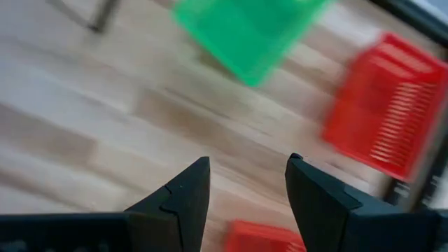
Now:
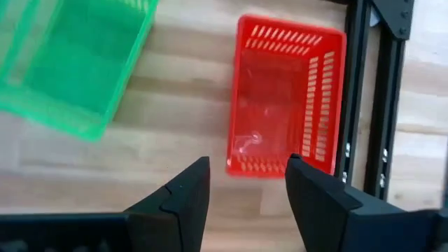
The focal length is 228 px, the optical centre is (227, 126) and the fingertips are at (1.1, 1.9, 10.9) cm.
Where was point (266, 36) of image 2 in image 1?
[387, 53]
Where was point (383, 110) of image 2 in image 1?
out of view
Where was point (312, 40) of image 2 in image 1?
[421, 69]
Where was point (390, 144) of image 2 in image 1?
[442, 172]
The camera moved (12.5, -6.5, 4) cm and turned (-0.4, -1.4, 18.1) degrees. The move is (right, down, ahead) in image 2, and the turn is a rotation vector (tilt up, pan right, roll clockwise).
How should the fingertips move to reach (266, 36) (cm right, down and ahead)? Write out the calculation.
Match in image 1: (387, 53)
Lens distortion: small
Corrected for the turn = (387, 53) rotated by (0.4, 1.4, -18.1) degrees = (364, 2)
Shift in x = 364 - 266 = 98 px
Pixels from centre = 364 - 227 = 137 px
Depth = (focal length * move right - pixels from centre * move ahead) / shift = (228 * 12.5 - 137 * 4) / 98 = (2850 - 548) / 98 = 2302 / 98 = 23.5 cm
Right of the camera = (x - centre x) * depth / focal length = (266 - 227) * 23.5 / 228 = 4.0 cm
Down from the camera = (y - centre y) * depth / focal length = (36 - 126) * 23.5 / 228 = -9.3 cm
Offset = (right, down, depth) - fingertips = (4.0, -9.3, 23.5) - (1.1, 1.9, 10.9) = (2.9, -11.2, 12.6) cm
Between the fingers? no
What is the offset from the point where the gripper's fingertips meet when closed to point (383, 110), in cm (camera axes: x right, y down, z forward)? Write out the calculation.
Match in image 1: out of view, so can't triangulate
Depth by eye ≈ 28.8 cm
Right of the camera ≈ 20.0 cm
Down from the camera ≈ -2.0 cm
Offset = (right, down, depth) - fingertips = (20.0, -2.0, 28.8) - (1.1, 1.9, 10.9) = (18.9, -3.9, 17.9) cm
Between the fingers? no
